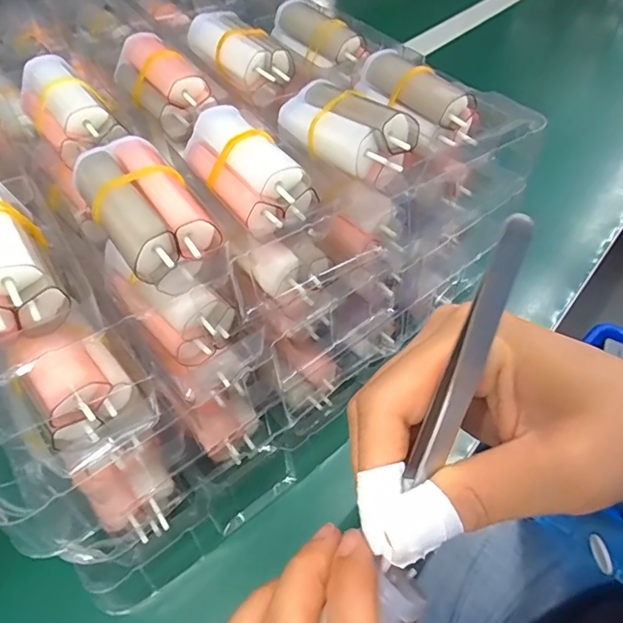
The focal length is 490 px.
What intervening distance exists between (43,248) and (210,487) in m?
0.127

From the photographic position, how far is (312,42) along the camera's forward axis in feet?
0.971

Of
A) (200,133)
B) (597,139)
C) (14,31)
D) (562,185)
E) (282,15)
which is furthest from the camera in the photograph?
(562,185)

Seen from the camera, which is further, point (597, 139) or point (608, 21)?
point (597, 139)

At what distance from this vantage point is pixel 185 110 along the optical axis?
0.831ft

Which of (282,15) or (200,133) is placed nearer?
(200,133)

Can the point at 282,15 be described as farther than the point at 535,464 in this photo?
Yes

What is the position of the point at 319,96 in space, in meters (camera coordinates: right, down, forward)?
(0.004, -0.102, 0.231)

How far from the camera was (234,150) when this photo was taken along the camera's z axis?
0.665 ft

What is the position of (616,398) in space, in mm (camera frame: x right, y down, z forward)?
(95, 27, 151)

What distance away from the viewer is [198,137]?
22.2cm

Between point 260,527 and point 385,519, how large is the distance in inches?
4.73

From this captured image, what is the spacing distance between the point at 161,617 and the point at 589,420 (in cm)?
20.7

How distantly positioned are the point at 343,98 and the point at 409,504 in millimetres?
172

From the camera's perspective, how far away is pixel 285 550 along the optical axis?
254mm

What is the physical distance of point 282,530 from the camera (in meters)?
0.256

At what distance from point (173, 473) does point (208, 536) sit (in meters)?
0.036

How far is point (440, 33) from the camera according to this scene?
0.874 metres

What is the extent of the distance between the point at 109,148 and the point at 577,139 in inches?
39.59

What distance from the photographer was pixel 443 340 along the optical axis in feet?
0.496

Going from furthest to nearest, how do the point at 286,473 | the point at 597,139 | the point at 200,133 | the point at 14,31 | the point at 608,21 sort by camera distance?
the point at 597,139 > the point at 608,21 > the point at 14,31 > the point at 286,473 > the point at 200,133

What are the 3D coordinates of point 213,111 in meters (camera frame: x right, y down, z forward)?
(-0.045, -0.091, 0.222)

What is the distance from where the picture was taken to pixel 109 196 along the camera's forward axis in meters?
0.185
